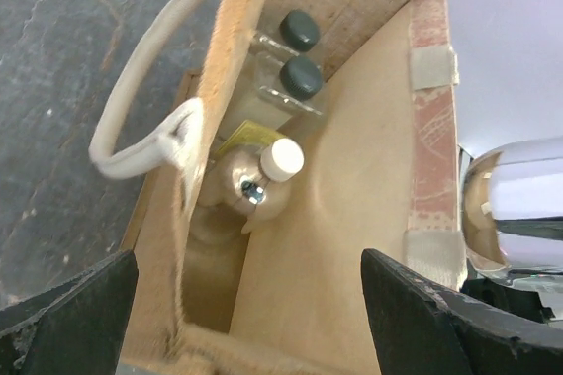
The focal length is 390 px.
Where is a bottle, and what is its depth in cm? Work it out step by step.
Location: (273, 91)
Endpoints: (258, 55), (274, 128)
Span in pixels = √((274 - 258)² + (128 - 55)²) = 75 px
Real span ≈ 6.5 cm
Distance = focal length · real span / span in pixels = 390 · 6.5 / 75 = 33.8 cm
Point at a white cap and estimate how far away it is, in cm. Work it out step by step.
Location: (282, 158)
Endpoints: (264, 173), (299, 147)
Span in pixels = √((299 - 264)² + (173 - 147)²) = 44 px
Real span ≈ 3.4 cm
Distance = focal length · real span / span in pixels = 390 · 3.4 / 44 = 30.1 cm
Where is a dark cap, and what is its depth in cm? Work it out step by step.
Location: (298, 28)
Endpoints: (285, 17), (314, 45)
Span in pixels = √((314 - 285)² + (45 - 17)²) = 40 px
Real span ≈ 3.5 cm
Distance = focal length · real span / span in pixels = 390 · 3.5 / 40 = 34.1 cm
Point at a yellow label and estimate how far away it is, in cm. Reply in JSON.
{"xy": [249, 134], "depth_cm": 36.3}
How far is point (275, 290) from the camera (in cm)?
34.7
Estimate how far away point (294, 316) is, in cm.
30.7
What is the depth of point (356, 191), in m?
0.297
